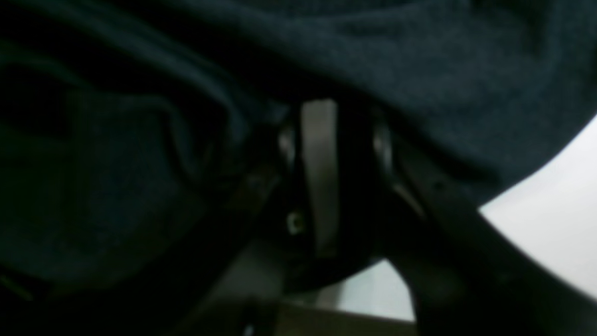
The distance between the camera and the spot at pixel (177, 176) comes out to 4.7 in.
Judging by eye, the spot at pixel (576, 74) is 4.3 in from the camera.
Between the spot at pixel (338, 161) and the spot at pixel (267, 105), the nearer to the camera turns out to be the spot at pixel (338, 161).
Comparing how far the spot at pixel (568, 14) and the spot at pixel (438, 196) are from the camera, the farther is the spot at pixel (568, 14).
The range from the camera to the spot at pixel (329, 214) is 3.9 in.
